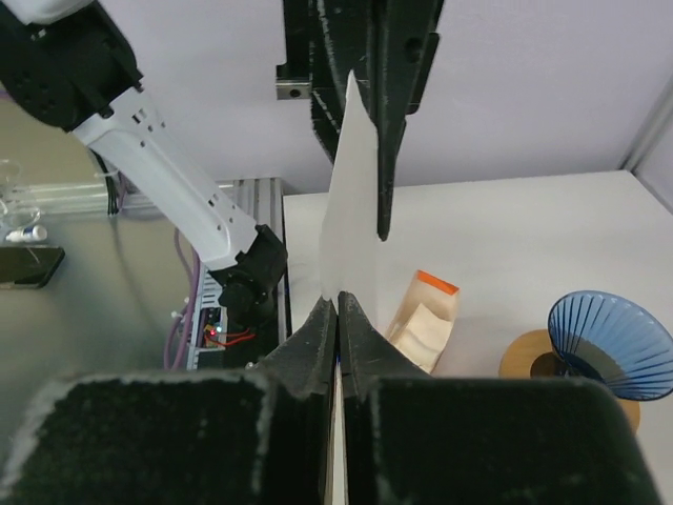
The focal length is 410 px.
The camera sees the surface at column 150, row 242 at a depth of 677 millimetres.
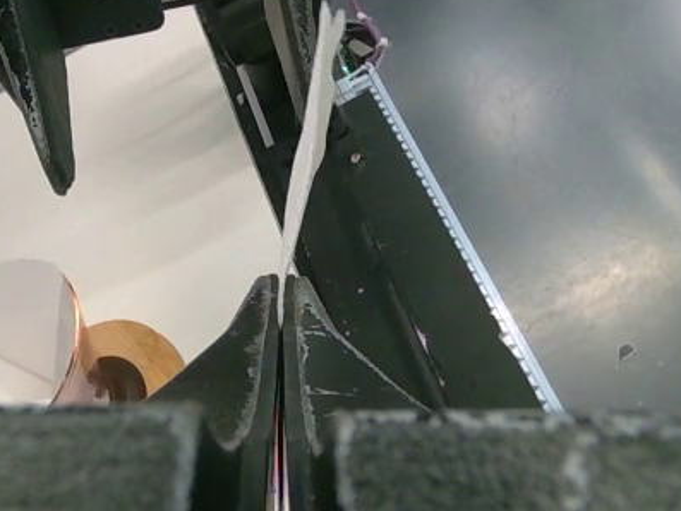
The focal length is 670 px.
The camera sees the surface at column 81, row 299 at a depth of 643 millimetres.
